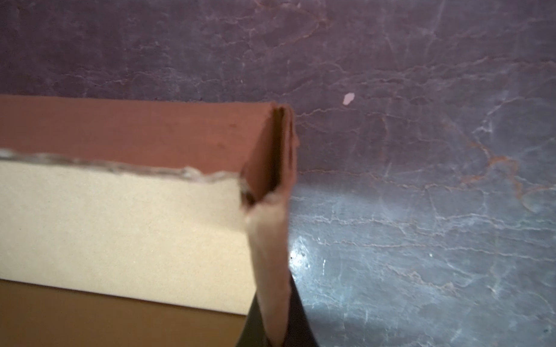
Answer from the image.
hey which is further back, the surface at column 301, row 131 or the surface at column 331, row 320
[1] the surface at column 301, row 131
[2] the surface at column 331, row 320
[2]

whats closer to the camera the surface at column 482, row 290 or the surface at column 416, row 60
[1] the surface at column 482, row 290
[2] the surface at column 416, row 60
[2]

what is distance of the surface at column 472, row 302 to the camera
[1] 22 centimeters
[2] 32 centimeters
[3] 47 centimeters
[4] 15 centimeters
[4]

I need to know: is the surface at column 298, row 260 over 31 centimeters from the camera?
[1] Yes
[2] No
[2]

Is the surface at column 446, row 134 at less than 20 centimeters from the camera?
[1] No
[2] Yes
[2]

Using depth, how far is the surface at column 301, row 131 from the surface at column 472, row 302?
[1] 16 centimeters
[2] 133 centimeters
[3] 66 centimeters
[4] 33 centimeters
[1]

